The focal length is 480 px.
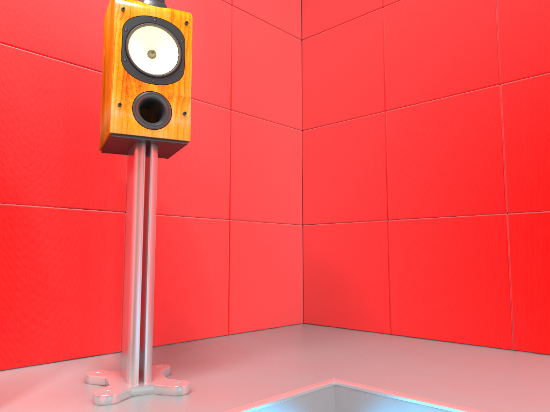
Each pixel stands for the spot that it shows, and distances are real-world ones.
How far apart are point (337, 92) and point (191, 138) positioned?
816 mm

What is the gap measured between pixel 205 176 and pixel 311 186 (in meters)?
0.64

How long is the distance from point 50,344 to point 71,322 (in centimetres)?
9

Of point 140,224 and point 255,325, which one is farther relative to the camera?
point 255,325

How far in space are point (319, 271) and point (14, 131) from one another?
147 centimetres

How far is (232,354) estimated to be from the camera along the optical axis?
1.66 meters

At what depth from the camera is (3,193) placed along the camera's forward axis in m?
1.46

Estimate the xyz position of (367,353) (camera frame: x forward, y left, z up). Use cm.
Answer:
(167, -33, -52)

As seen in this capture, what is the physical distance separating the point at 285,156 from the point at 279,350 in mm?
1028

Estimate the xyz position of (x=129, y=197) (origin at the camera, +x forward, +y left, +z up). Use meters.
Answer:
(1.29, 0.40, 0.02)

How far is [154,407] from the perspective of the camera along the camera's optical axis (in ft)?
3.54

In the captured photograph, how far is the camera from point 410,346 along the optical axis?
5.94 feet

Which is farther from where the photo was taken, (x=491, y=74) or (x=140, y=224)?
(x=491, y=74)

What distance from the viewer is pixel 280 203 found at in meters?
2.35

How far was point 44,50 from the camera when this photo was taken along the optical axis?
5.17 feet

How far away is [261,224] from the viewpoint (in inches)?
88.5

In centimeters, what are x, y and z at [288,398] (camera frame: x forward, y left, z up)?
(116, -3, -47)

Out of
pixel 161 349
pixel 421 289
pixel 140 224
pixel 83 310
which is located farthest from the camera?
pixel 421 289

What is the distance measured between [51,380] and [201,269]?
30.0 inches

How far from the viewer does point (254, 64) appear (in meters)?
2.29

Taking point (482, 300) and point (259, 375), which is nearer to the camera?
point (259, 375)

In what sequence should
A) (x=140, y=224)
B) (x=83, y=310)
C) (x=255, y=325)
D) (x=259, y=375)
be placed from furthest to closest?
1. (x=255, y=325)
2. (x=83, y=310)
3. (x=259, y=375)
4. (x=140, y=224)

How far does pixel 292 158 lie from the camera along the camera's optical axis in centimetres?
244
